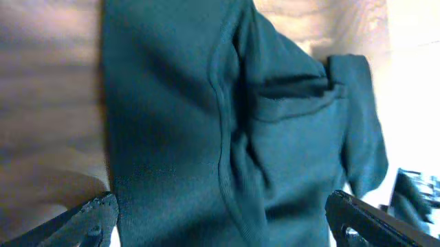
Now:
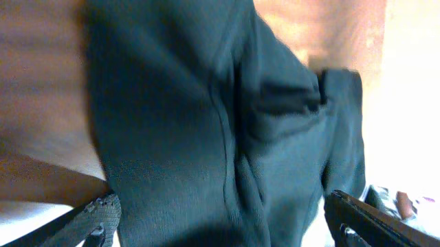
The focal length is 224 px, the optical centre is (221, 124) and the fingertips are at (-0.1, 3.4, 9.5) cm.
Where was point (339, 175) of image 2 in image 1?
[358, 154]
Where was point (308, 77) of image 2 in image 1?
[313, 65]
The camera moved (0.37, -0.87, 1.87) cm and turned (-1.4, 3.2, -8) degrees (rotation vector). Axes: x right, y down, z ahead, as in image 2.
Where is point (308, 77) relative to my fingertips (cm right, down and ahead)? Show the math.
Match in image 1: (313, 65)
Lens distortion: small
With the camera's turn undone = (313, 65) rotated by (1.4, -3.2, 8) degrees = (307, 73)
Parallax in y = 73 - 77 = -4 px, too small to triangulate
Depth: about 21.4 cm
Right of the camera = (x - centre x) * depth / focal length = (308 - 221) * 21.4 / 224 = 8.3 cm
Down from the camera = (y - centre y) * depth / focal length = (77 - 124) * 21.4 / 224 = -4.5 cm
Offset = (right, down, depth) - fingertips = (8.3, -4.5, 21.4) - (-0.1, 3.4, 9.5) = (8.4, -7.9, 11.9) cm
Between the fingers? no
